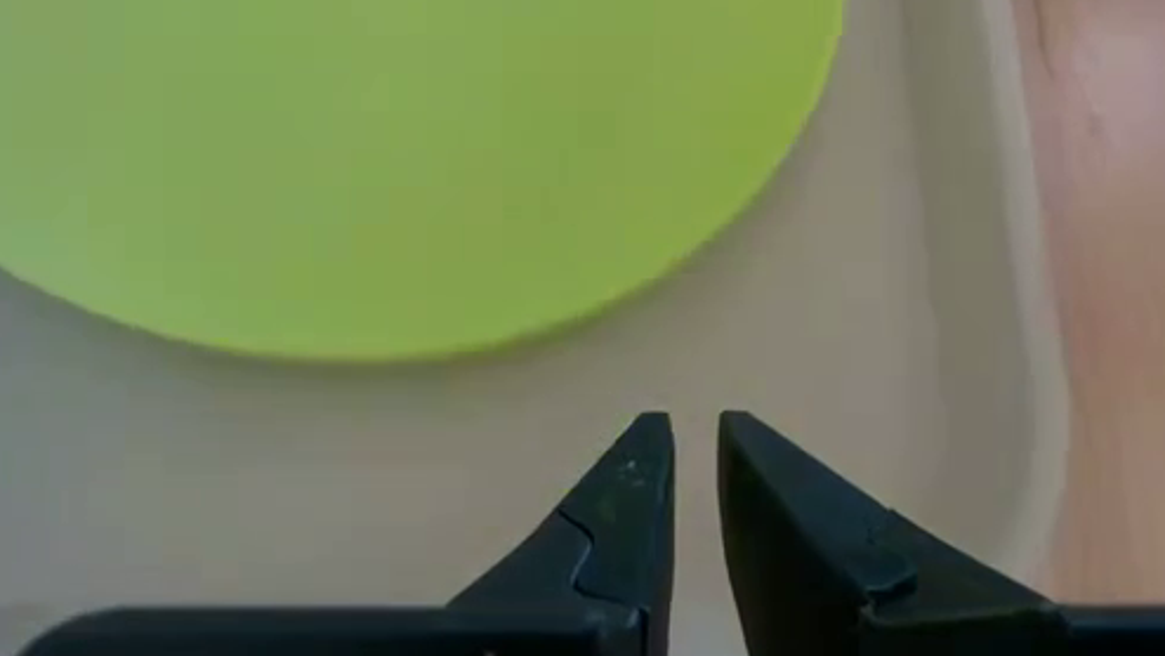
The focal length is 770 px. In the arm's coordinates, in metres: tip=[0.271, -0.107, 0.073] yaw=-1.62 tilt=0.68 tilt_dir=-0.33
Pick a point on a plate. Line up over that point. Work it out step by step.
Plate: pixel (333, 97)
Spot straight below the gripper: (589, 493)
Error right in the image: about -0.068 m
Error up in the image: about 0.093 m
Image right, in the arm's axes = (cos(yaw), sin(yaw)) = (cos(-1.62), sin(-1.62)) = (-0.049, -0.999)
Image up, in the arm's axes = (-sin(yaw), cos(yaw)) = (0.999, -0.049)
Move = error right * image right + error up * image up = -0.068 * (-0.049, -0.999) + 0.093 * (0.999, -0.049) = (0.096, 0.063) m
Goal = tip + move = (0.271, -0.107) + (0.096, 0.063) = (0.367, -0.044) m
Distance to move = sqrt(0.096^2 + 0.063^2) = 0.115 m
Lined up already (within 0.02 m)? 0.115 >= 0.02, so no
